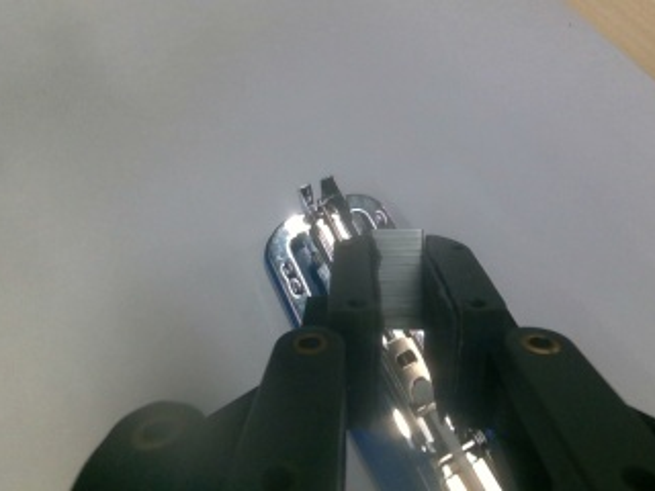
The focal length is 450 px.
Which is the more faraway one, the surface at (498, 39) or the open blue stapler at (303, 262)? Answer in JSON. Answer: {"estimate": "surface at (498, 39)"}
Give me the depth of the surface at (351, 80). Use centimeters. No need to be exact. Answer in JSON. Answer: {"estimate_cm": 24}
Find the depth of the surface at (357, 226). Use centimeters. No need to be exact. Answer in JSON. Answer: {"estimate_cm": 17}
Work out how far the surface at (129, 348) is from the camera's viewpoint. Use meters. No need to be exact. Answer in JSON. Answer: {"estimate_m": 0.19}
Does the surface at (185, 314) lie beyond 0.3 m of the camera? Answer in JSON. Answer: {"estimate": false}
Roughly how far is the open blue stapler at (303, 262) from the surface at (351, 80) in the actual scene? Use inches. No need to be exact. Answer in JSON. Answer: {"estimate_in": 5}
